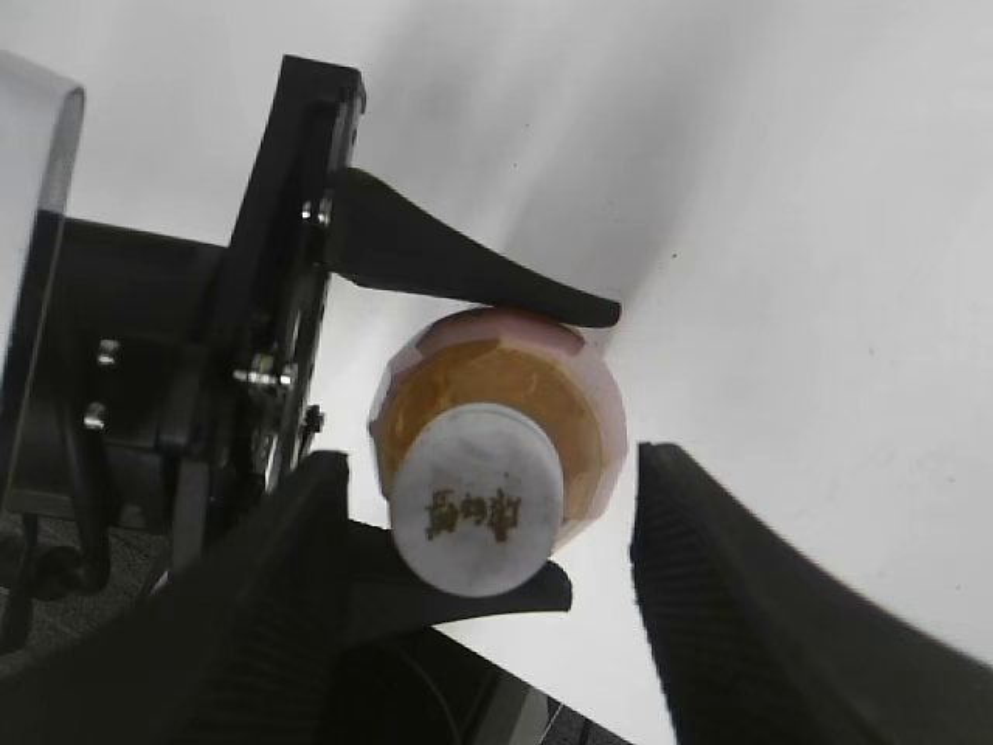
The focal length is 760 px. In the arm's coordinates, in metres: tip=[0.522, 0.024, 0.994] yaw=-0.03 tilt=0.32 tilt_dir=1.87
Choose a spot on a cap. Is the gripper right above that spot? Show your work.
Cap: pixel (474, 500)
Where the gripper would land: (496, 492)
Gap right in the picture ≈ -0.004 m
Gap up in the picture ≈ -0.002 m
Picture right, in the arm's axes = (cos(yaw), sin(yaw)) = (cos(-0.03), sin(-0.03)) = (1.000, -0.030)
Picture up, in the arm's axes = (-sin(yaw), cos(yaw)) = (0.030, 1.000)
Move = gap right × picture right + gap up × picture up = -0.004 × (1.000, -0.030) + (-0.002) × (0.030, 1.000) = (-0.004, -0.002) m
Goal = tip + move = (0.522, 0.024) + (-0.004, -0.002) = (0.518, 0.022) m
Length of the move = √((-0.004)² + (-0.002)²) = 0.004 m
Lined up (within 0.02 m)? 0.004 < 0.02, so yes
